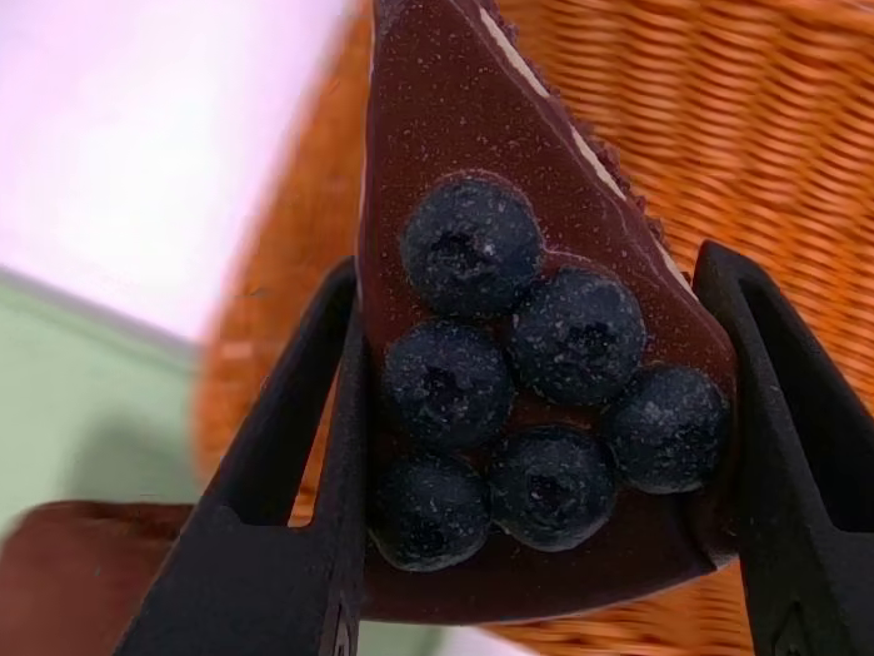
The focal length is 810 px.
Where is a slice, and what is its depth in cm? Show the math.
Position in the image: (513, 257)
Edges: (358, 268), (669, 258)
Span in pixels = √((669 - 358)² + (268 - 258)²) = 311 px
Real span ≈ 4.4 cm
Depth = focal length × real span / span in pixels = 810 × 4.4 / 311 = 11.5 cm
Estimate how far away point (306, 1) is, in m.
0.337
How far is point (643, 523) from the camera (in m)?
0.114
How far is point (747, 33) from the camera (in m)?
0.246
